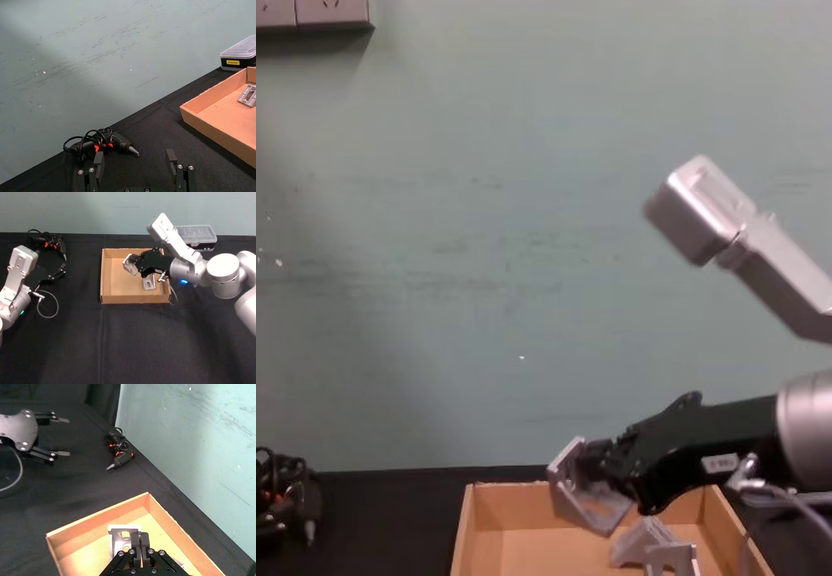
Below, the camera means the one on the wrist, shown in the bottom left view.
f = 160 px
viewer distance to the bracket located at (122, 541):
16.0 centimetres
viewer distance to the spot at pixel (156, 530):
31.6 centimetres
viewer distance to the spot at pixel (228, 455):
55.5 centimetres
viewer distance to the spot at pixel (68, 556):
24.1 centimetres
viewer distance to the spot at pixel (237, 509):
57.5 centimetres
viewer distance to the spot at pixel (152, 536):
30.4 centimetres
